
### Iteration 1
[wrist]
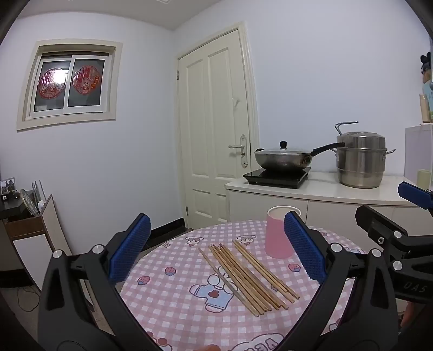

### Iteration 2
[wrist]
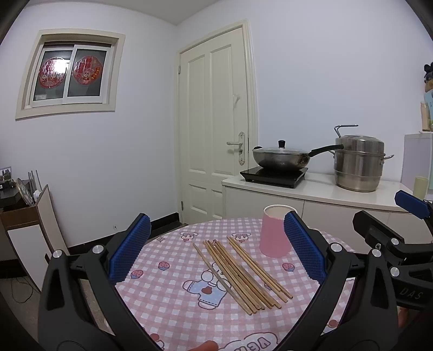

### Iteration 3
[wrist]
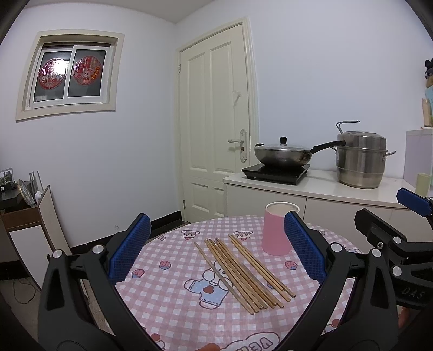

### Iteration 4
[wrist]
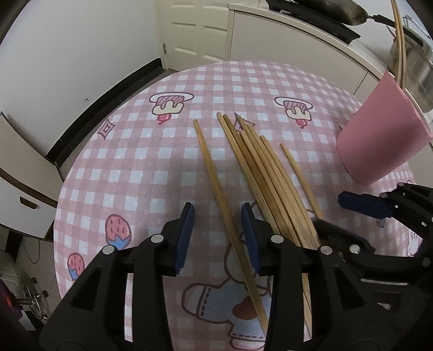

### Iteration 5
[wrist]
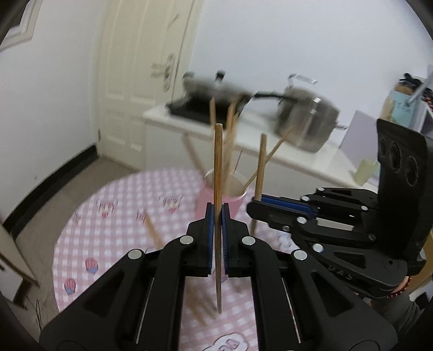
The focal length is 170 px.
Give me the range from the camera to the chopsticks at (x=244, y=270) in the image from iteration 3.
Maybe 0.29 meters.
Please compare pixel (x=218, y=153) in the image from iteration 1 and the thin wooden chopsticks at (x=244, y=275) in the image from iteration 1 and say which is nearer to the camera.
The thin wooden chopsticks at (x=244, y=275) in the image from iteration 1.
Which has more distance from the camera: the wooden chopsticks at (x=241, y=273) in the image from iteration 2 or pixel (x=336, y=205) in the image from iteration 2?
It's pixel (x=336, y=205) in the image from iteration 2.
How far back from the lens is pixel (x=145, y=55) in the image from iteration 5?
0.87 meters, roughly.
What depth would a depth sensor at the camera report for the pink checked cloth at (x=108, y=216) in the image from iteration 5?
0.28 meters from the camera.
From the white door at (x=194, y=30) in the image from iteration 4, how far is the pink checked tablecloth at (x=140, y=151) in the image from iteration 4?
Estimated: 1.21 meters.
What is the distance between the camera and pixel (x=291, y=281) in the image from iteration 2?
Looks like 0.25 meters.
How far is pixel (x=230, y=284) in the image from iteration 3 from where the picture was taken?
It's roughly 0.26 meters from the lens.
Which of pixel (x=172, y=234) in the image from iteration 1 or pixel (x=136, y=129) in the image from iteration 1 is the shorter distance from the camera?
Pixel (x=136, y=129) in the image from iteration 1 is closer.
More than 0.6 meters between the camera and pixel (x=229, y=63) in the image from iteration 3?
Yes
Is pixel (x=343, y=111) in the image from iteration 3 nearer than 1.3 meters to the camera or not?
Yes
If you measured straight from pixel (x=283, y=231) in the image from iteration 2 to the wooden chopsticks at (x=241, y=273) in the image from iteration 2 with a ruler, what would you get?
Roughly 0.12 meters.
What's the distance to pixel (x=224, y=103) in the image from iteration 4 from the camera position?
Depth: 0.18 meters.
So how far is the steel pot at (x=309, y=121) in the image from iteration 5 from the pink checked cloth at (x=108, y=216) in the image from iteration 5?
It's about 0.70 meters.
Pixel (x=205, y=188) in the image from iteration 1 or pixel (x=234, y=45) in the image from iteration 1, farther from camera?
Pixel (x=205, y=188) in the image from iteration 1 is more distant.
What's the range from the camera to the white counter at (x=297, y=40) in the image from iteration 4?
I'd say 0.29 meters.
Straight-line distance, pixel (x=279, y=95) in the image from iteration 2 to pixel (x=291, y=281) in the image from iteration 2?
My estimate is 1.10 meters.
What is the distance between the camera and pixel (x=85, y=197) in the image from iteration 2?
That's 1.10 meters.
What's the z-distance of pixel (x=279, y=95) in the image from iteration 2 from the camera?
Depth: 1.03 meters.
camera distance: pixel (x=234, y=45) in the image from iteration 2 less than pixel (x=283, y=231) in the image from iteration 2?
No
